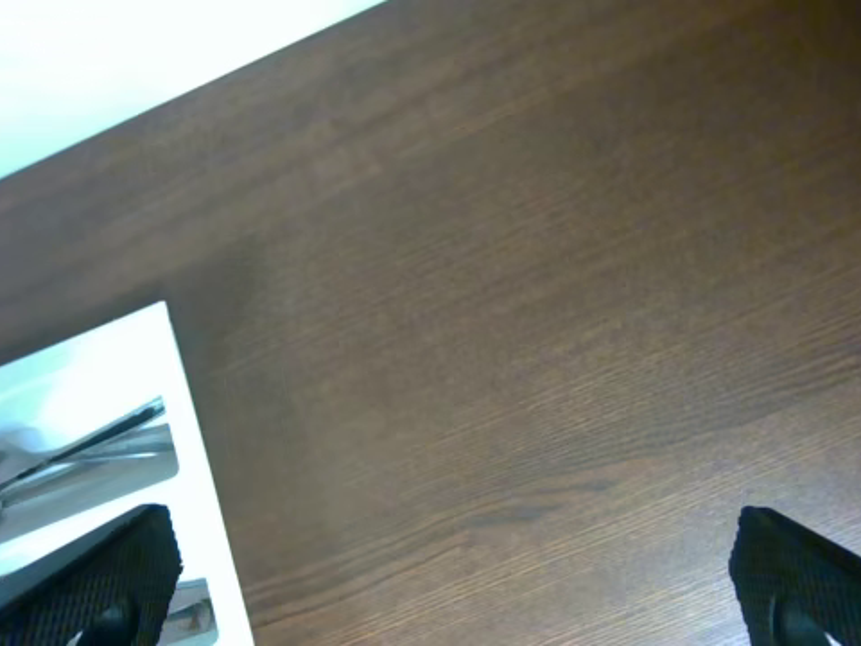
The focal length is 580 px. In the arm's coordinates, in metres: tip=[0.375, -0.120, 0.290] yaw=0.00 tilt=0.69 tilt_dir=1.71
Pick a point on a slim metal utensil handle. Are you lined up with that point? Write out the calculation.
Slim metal utensil handle: pixel (149, 411)
Spot straight below the gripper: (501, 489)
Error right in the picture ≈ -0.249 m
Error up in the picture ≈ 0.050 m
Picture right, in the arm's axes = (cos(yaw), sin(yaw)) = (cos(0.00), sin(0.00)) = (1.000, 0.000)
Picture up, in the arm's axes = (-sin(yaw), cos(yaw)) = (0.000, 1.000)
Move = error right · picture right + error up · picture up = -0.249 · (1.000, 0.000) + 0.050 · (0.000, 1.000) = (-0.249, 0.050) m
Target = tip + move = (0.375, -0.120) + (-0.249, 0.050) = (0.126, -0.070) m
Distance to move = √((-0.249)² + 0.050²) = 0.254 m
Lined up (within 0.02 m)? 0.254 ≥ 0.02, so no
